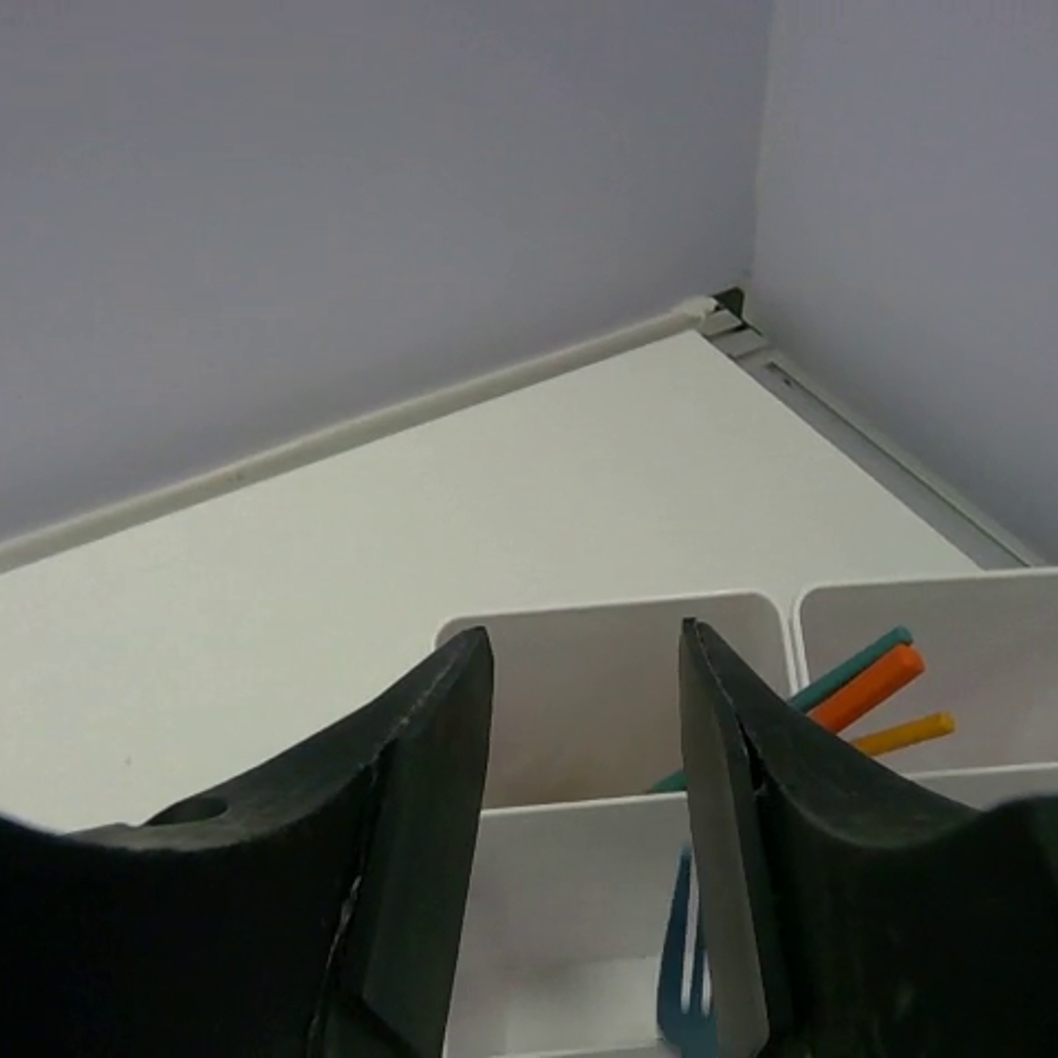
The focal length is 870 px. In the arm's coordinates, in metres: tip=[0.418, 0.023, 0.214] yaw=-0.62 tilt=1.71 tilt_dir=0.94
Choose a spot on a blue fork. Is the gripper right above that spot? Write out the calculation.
Blue fork: pixel (695, 1012)
Spot straight below the gripper: (634, 1034)
Error right in the picture ~ 0.019 m
Error up in the picture ~ -0.010 m (as if seen from straight overhead; perspective puts the point's pixel above the landing spot)
Picture right, in the arm's axes = (cos(yaw), sin(yaw)) = (cos(-0.62), sin(-0.62)) = (0.814, -0.581)
Picture up, in the arm's axes = (-sin(yaw), cos(yaw)) = (0.581, 0.814)
Move = error right * picture right + error up * picture up = 0.019 * (0.814, -0.581) + (-0.010) * (0.581, 0.814) = (0.010, -0.019) m
Target = tip + move = (0.418, 0.023) + (0.010, -0.019) = (0.428, 0.004) m
Distance to move = sqrt(0.010**2 + (-0.019)**2) = 0.021 m
Lined up (within 0.02 m)? 0.021 >= 0.02, so no
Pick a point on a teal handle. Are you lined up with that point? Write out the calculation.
Teal handle: pixel (858, 662)
Spot straight below the gripper: (634, 1034)
Error right in the picture ~ 0.060 m
Error up in the picture ~ 0.032 m
Picture right, in the arm's axes = (cos(yaw), sin(yaw)) = (cos(-0.62), sin(-0.62)) = (0.814, -0.581)
Picture up, in the arm's axes = (-sin(yaw), cos(yaw)) = (0.581, 0.814)
Move = error right * picture right + error up * picture up = 0.060 * (0.814, -0.581) + 0.032 * (0.581, 0.814) = (0.067, -0.009) m
Target = tip + move = (0.418, 0.023) + (0.067, -0.009) = (0.485, 0.014) m
Distance to move = sqrt(0.067**2 + (-0.009)**2) = 0.068 m
Lined up (within 0.02 m)? 0.068 >= 0.02, so no
